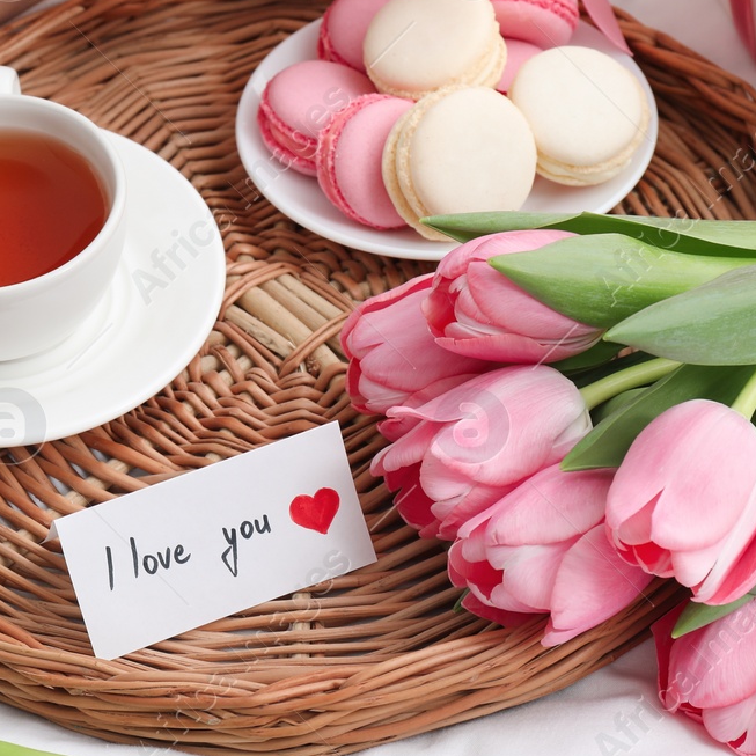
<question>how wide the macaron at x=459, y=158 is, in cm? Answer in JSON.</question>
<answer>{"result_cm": 5.2}</answer>
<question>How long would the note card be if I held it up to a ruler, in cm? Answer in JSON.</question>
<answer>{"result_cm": 9.3}</answer>
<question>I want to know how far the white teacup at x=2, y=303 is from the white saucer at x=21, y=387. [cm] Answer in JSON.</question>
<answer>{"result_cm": 4.6}</answer>
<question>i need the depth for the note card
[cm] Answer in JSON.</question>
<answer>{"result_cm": 64.6}</answer>
